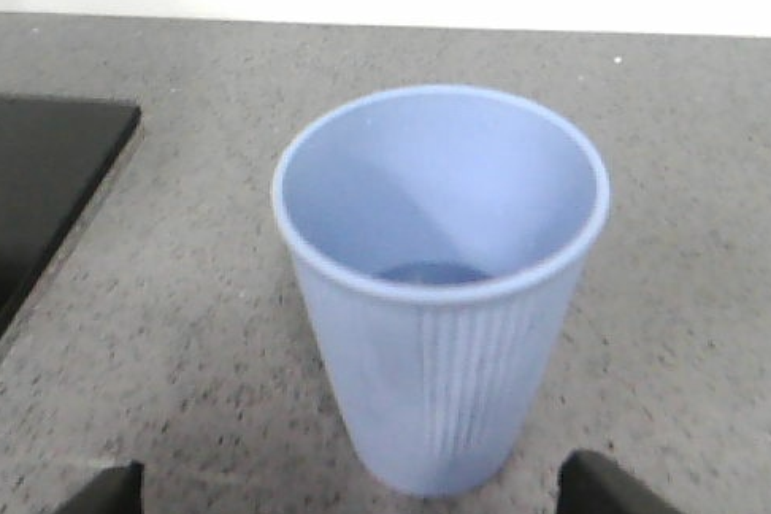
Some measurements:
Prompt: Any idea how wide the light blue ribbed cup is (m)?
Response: About 0.074 m

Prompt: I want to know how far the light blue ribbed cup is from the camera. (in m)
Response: About 0.167 m

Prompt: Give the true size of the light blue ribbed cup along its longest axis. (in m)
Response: About 0.105 m

